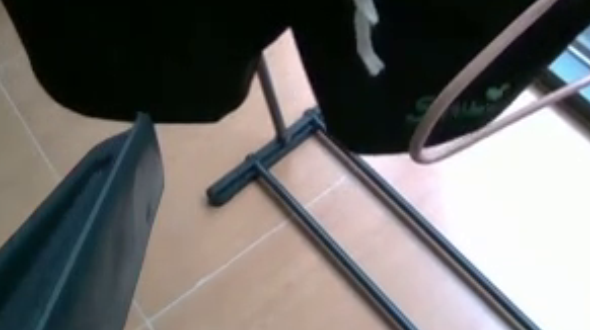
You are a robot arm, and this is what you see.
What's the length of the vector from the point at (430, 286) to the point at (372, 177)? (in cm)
around 27 centimetres
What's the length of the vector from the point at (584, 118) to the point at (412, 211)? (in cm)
around 43 centimetres
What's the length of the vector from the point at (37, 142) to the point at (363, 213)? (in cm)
around 77 centimetres
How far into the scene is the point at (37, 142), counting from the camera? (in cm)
around 154 centimetres
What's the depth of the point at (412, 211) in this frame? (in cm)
around 132 centimetres
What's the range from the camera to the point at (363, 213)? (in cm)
around 135 centimetres
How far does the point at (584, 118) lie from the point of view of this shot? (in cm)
around 136 centimetres
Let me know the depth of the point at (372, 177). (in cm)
around 137 centimetres
